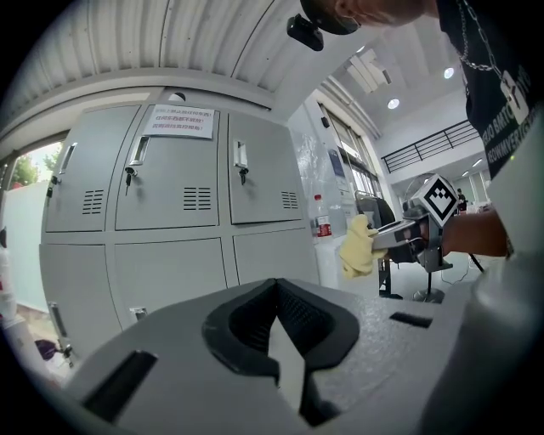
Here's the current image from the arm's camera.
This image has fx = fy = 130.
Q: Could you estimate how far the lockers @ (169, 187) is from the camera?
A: 0.269 m.
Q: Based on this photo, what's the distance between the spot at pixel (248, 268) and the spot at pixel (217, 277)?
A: 0.086 m.
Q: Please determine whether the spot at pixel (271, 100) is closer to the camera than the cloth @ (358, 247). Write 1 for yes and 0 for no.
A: 0
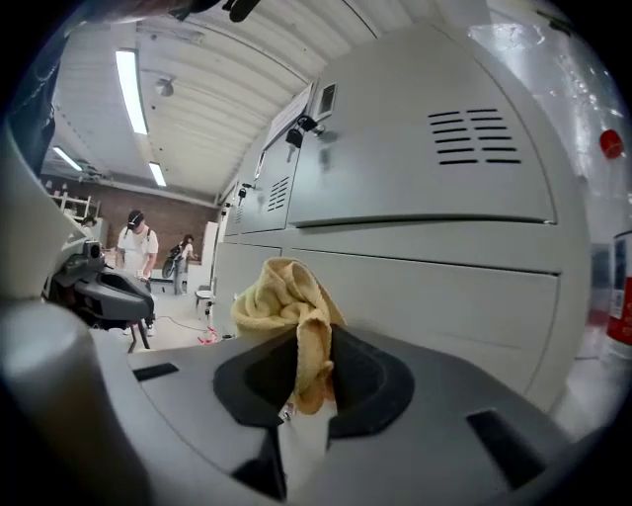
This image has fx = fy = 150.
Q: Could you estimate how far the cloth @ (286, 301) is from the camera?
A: 0.108 m.
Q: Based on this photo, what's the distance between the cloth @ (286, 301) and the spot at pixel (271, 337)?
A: 0.030 m.
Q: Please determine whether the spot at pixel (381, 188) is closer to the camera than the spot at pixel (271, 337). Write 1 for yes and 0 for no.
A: 0
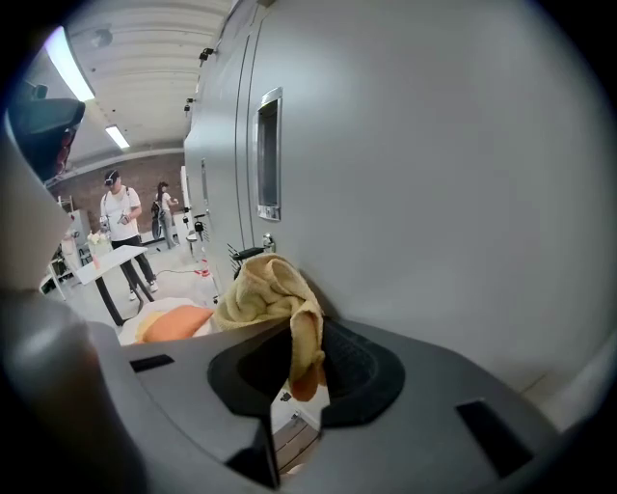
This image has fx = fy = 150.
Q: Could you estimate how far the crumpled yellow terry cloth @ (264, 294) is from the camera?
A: 0.106 m.
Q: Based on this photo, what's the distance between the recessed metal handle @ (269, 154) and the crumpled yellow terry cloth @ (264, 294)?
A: 0.111 m.
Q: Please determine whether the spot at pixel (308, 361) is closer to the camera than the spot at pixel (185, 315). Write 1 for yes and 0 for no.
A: 1
